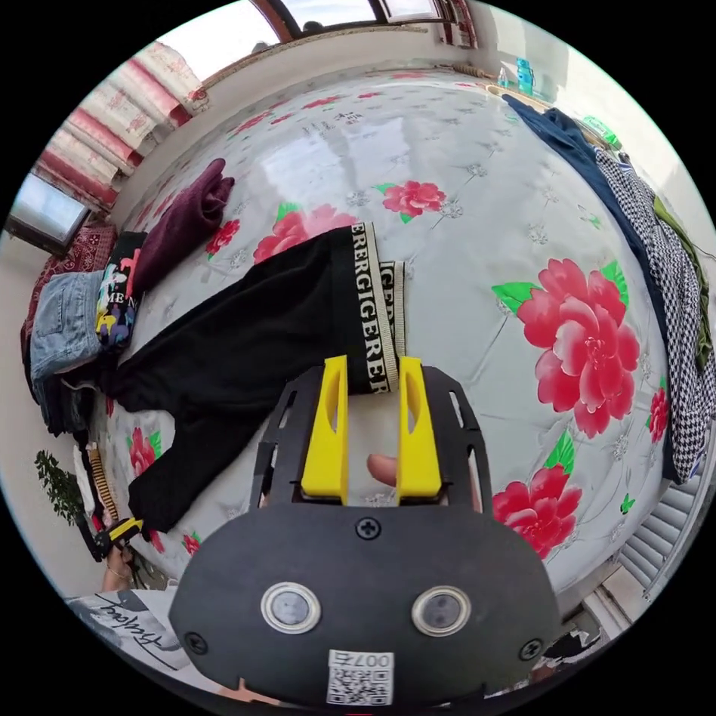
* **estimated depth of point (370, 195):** 26 centimetres
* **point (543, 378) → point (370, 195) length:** 32 centimetres
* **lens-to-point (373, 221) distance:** 24 centimetres
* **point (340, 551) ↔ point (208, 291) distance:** 39 centimetres
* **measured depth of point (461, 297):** 20 centimetres
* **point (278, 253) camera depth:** 26 centimetres
